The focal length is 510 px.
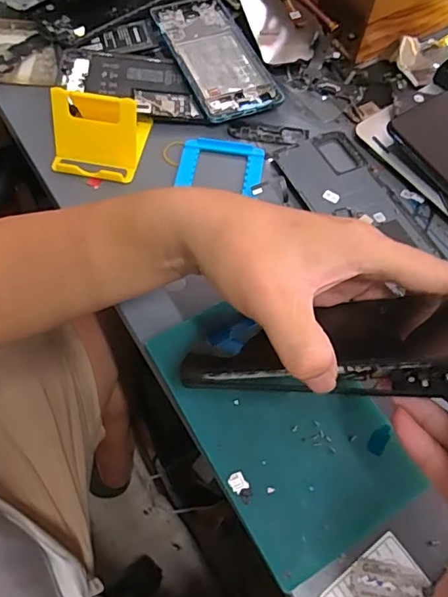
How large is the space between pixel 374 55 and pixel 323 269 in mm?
346

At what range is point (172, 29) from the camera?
486mm

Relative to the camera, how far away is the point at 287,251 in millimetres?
252

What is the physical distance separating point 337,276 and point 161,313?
153mm

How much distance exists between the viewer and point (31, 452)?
0.544 metres

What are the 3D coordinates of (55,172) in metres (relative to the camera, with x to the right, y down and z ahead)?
(-0.145, -0.109, 0.425)

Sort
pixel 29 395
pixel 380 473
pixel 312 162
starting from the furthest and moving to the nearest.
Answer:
pixel 29 395 > pixel 312 162 > pixel 380 473

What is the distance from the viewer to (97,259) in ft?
1.010

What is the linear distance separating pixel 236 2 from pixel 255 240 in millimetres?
377

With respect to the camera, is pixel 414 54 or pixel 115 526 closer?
pixel 414 54

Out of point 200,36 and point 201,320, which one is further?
point 200,36

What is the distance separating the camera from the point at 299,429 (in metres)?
0.318

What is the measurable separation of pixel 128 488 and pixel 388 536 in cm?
76.9

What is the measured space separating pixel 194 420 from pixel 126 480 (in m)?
0.695

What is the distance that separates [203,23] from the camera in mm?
492

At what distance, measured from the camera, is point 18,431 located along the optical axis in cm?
54.3

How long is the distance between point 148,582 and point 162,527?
9.2cm

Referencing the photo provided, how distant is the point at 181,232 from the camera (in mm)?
271

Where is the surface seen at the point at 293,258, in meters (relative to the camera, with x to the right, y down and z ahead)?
(0.035, -0.020, 0.251)

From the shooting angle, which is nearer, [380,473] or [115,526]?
[380,473]

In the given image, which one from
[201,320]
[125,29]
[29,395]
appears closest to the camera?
[201,320]

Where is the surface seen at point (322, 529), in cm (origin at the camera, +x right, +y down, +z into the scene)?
(5.5, 12.9, 29.6)

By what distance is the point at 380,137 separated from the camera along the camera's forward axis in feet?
1.449
